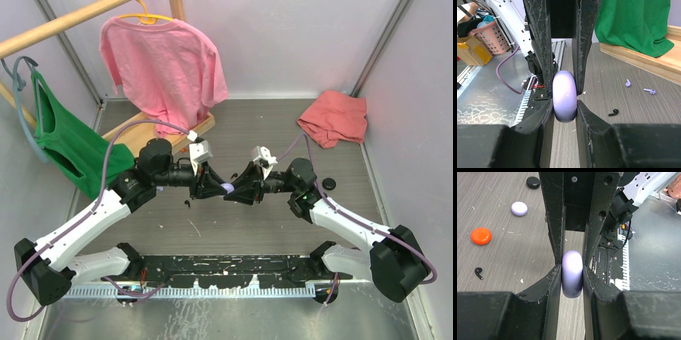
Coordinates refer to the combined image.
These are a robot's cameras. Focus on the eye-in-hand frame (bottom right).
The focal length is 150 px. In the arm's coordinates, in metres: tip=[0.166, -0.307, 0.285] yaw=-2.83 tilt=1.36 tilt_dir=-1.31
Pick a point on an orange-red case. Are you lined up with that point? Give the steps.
Orange-red case: pixel (481, 235)
Spot straight below the gripper: (571, 268)
Error right in the picture ≈ -0.198 m
Error up in the picture ≈ 0.161 m
Picture right, in the arm's axes = (cos(yaw), sin(yaw)) = (cos(-2.83), sin(-2.83)) = (-0.952, -0.307)
Picture up, in the arm's axes = (-sin(yaw), cos(yaw)) = (0.307, -0.952)
Move = error right · picture right + error up · picture up = -0.198 · (-0.952, -0.307) + 0.161 · (0.307, -0.952) = (0.238, -0.092) m
New position = tip + move = (0.166, -0.307) + (0.238, -0.092) = (0.404, -0.399) m
Distance to move = √(0.238² + (-0.092)²) = 0.255 m
Lined up (within 0.02 m)? 0.255 ≥ 0.02, so no
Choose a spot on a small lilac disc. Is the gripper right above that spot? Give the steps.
Small lilac disc: pixel (519, 209)
Spot straight below the gripper: (571, 268)
Error right in the picture ≈ -0.119 m
Error up in the picture ≈ 0.269 m
Picture right, in the arm's axes = (cos(yaw), sin(yaw)) = (cos(-2.83), sin(-2.83)) = (-0.952, -0.307)
Picture up, in the arm's axes = (-sin(yaw), cos(yaw)) = (0.307, -0.952)
Move = error right · picture right + error up · picture up = -0.119 · (-0.952, -0.307) + 0.269 · (0.307, -0.952) = (0.196, -0.220) m
New position = tip + move = (0.166, -0.307) + (0.196, -0.220) = (0.362, -0.527) m
Distance to move = √(0.196² + (-0.220)²) = 0.295 m
Lined up (within 0.02 m)? 0.295 ≥ 0.02, so no
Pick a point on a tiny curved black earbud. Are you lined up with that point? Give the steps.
Tiny curved black earbud: pixel (478, 270)
Spot straight below the gripper: (571, 268)
Error right in the picture ≈ -0.184 m
Error up in the picture ≈ 0.067 m
Picture right, in the arm's axes = (cos(yaw), sin(yaw)) = (cos(-2.83), sin(-2.83)) = (-0.952, -0.307)
Picture up, in the arm's axes = (-sin(yaw), cos(yaw)) = (0.307, -0.952)
Move = error right · picture right + error up · picture up = -0.184 · (-0.952, -0.307) + 0.067 · (0.307, -0.952) = (0.196, -0.007) m
New position = tip + move = (0.166, -0.307) + (0.196, -0.007) = (0.362, -0.314) m
Distance to move = √(0.196² + (-0.007)²) = 0.196 m
Lined up (within 0.02 m)? 0.196 ≥ 0.02, so no
